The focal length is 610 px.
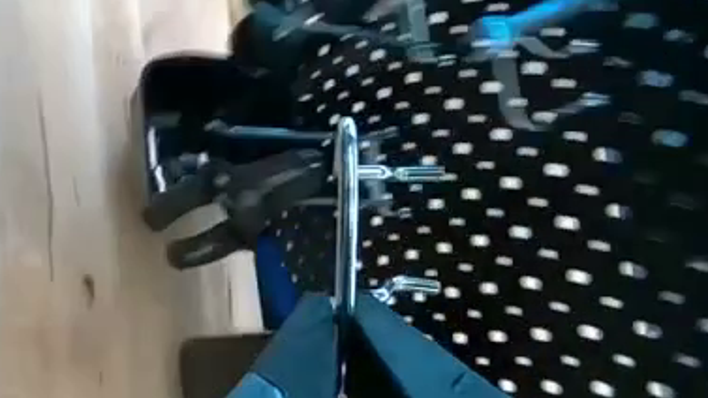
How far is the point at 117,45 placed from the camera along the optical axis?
0.468 m

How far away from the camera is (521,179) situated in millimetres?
314

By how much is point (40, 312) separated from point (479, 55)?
1.050ft

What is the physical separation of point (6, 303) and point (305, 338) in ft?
1.208

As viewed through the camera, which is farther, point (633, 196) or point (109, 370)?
point (109, 370)

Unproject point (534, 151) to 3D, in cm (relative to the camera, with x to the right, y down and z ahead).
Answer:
(8.6, -2.3, 30.8)

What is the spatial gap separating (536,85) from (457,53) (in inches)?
1.96

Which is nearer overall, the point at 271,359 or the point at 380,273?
the point at 271,359

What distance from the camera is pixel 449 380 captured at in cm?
7.3

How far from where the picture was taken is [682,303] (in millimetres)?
261

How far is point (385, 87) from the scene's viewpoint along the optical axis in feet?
1.231

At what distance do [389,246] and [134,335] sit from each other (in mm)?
203

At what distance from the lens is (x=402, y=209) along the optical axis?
0.366 m

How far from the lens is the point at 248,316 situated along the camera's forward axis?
0.499m

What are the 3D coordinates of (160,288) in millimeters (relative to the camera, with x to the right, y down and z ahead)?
(-149, 68, 450)

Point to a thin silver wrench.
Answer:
(342, 214)

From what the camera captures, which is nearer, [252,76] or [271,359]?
[271,359]

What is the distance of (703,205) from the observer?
0.838 ft
